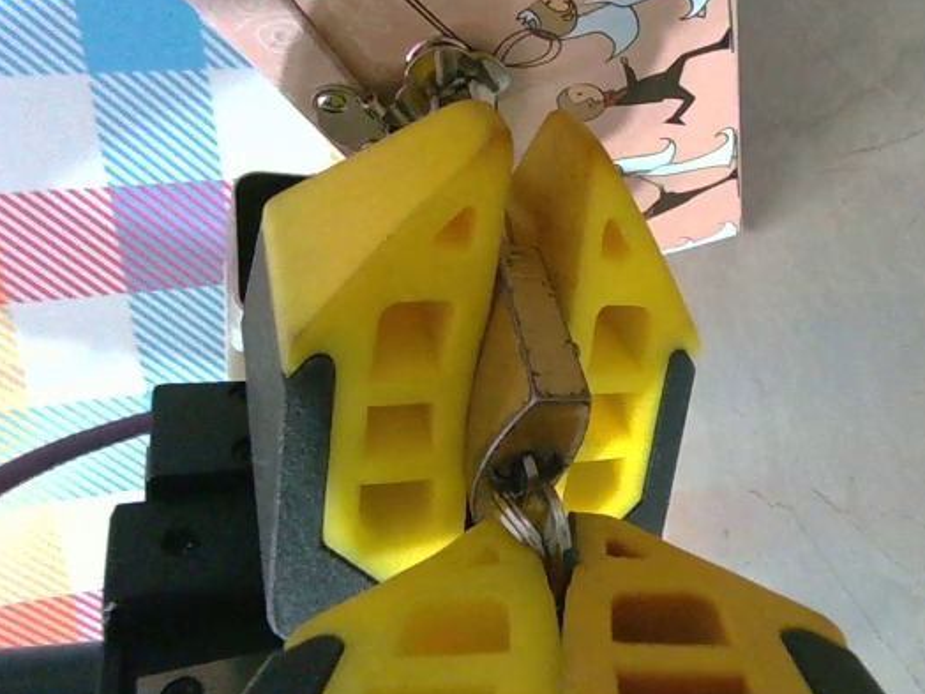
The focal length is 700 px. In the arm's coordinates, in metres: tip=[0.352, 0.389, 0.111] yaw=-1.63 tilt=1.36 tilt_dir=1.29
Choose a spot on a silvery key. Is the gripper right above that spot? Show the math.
Silvery key: at (553, 511)
Going straight down, the gripper lands at: (558, 557)
Offset right in the image ≈ 0.006 m
Offset up in the image ≈ 0.010 m
Image right, in the arm's axes = (cos(yaw), sin(yaw)) = (cos(-1.63), sin(-1.63)) = (-0.059, -0.998)
Image up, in the arm's axes = (-sin(yaw), cos(yaw)) = (0.998, -0.059)
Move = offset right × image right + offset up × image up = 0.006 × (-0.059, -0.998) + 0.010 × (0.998, -0.059) = (0.010, -0.007) m
New position = tip + move = (0.352, 0.389) + (0.010, -0.007) = (0.362, 0.382) m
Length of the move = √(0.010² + (-0.007)²) = 0.012 m
Lined up (within 0.02 m)? 0.012 < 0.02, so yes
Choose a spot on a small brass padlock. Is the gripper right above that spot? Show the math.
Small brass padlock: at (525, 332)
Going straight down, the gripper lands at: (558, 557)
Offset right in the image ≈ -0.002 m
Offset up in the image ≈ 0.031 m
Image right, in the arm's axes = (cos(yaw), sin(yaw)) = (cos(-1.63), sin(-1.63)) = (-0.059, -0.998)
Image up, in the arm's axes = (-sin(yaw), cos(yaw)) = (0.998, -0.059)
Move = offset right × image right + offset up × image up = -0.002 × (-0.059, -0.998) + 0.031 × (0.998, -0.059) = (0.031, 0.000) m
New position = tip + move = (0.352, 0.389) + (0.031, 0.000) = (0.383, 0.389) m
Length of the move = √(0.031² + 0.000²) = 0.031 m
Lined up (within 0.02 m)? 0.031 ≥ 0.02, so no
